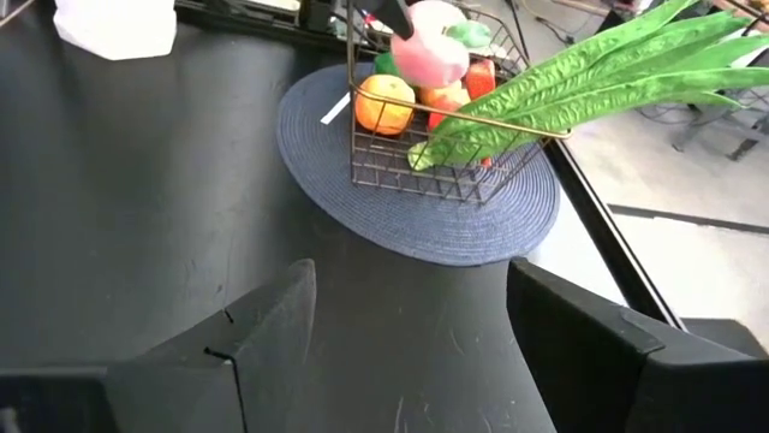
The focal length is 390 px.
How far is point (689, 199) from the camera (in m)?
2.320
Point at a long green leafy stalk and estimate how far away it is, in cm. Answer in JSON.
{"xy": [644, 67], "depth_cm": 29.5}
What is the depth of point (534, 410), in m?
0.300
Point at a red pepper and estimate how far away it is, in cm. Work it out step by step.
Location: (478, 78)
Edge pixels: (475, 62), (487, 93)
Span in pixels = √((487 - 475)² + (93 - 62)²) = 33 px
True span ≈ 3.3 cm
Distance from the camera = focal length × true span / span in pixels = 390 × 3.3 / 33 = 39.0 cm
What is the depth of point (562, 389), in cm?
8.0
